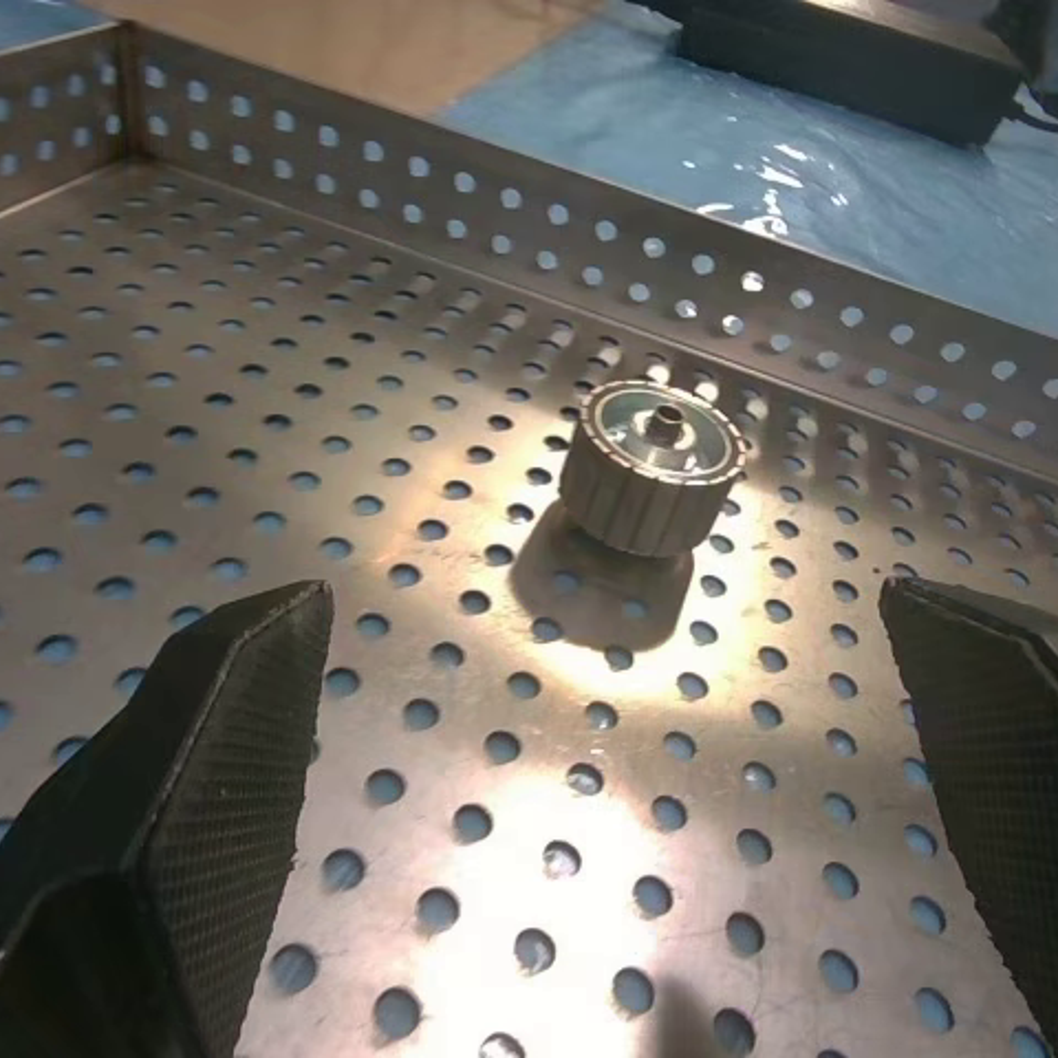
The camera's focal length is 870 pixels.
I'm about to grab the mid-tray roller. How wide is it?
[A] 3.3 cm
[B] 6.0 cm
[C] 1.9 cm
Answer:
[A]
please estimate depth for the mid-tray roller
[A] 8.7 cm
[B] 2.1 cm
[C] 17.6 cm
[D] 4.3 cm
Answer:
[C]
